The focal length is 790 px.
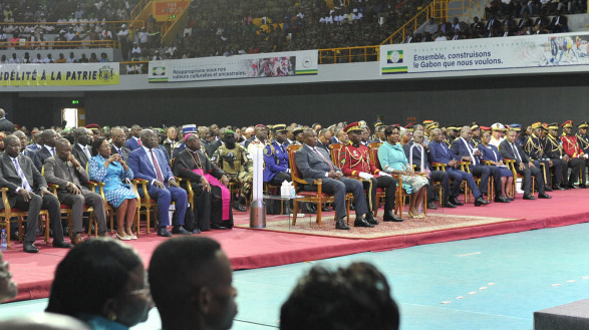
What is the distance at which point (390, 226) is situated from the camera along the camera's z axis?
33.7ft

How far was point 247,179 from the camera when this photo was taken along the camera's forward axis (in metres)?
12.3

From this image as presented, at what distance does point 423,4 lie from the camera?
81.3 feet

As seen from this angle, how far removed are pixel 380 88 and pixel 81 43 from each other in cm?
1259

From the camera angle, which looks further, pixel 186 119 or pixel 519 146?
pixel 186 119

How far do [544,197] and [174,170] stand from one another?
7.58 meters

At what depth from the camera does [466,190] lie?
13622 mm

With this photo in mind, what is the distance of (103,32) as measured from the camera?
31627mm

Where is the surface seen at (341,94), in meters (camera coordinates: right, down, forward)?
(1.56, -2.32, 26.26)

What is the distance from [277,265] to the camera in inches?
314

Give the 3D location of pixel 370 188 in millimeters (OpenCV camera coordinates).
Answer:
(1008, 305, 10494)

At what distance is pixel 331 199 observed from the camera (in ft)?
33.6

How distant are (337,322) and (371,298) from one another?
7cm

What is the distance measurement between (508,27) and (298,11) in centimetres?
882

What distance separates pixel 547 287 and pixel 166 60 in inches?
885

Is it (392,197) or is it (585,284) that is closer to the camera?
(585,284)

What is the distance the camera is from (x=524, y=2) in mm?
21877

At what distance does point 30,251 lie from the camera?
8002mm

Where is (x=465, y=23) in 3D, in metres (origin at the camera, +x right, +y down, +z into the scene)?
(4.80, -3.98, 22.31)

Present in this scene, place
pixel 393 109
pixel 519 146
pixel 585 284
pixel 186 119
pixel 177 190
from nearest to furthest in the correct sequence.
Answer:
pixel 585 284, pixel 177 190, pixel 519 146, pixel 393 109, pixel 186 119

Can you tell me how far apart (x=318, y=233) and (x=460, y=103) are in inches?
612

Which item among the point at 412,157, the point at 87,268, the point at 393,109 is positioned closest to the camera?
the point at 87,268

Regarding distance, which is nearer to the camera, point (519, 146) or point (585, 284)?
point (585, 284)
